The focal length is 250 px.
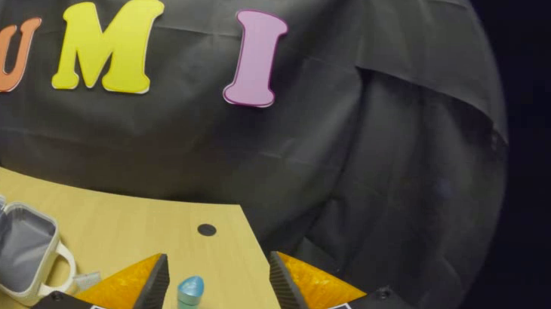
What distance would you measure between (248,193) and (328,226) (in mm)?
402

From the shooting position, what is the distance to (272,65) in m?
0.71

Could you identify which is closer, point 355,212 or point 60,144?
point 60,144

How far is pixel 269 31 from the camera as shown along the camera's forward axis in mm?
664

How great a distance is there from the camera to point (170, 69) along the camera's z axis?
1.984 ft

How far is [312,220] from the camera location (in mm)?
1039

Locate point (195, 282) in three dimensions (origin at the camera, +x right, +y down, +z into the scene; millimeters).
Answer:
(-107, 214, 304)

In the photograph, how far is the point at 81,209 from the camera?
0.55m

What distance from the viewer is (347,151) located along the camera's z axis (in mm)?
955

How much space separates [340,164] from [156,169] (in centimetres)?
67.6

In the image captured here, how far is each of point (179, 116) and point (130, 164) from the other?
0.23m

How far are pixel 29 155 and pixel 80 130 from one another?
0.806 feet

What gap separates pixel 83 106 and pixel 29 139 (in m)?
0.26

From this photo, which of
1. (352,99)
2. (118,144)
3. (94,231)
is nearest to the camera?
(94,231)

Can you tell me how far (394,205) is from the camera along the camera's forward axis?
801mm

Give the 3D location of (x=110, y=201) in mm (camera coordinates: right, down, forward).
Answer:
(-512, 167, 643)

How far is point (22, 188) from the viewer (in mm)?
488

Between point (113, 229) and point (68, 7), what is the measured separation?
79.6 cm

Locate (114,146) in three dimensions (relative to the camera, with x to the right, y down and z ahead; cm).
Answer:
(-47.4, -3.5, 62.8)

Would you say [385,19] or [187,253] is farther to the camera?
[385,19]

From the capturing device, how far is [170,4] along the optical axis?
1.772 feet

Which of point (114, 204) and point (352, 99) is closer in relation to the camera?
point (114, 204)

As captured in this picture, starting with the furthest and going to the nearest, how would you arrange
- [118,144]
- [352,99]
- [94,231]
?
[352,99]
[118,144]
[94,231]
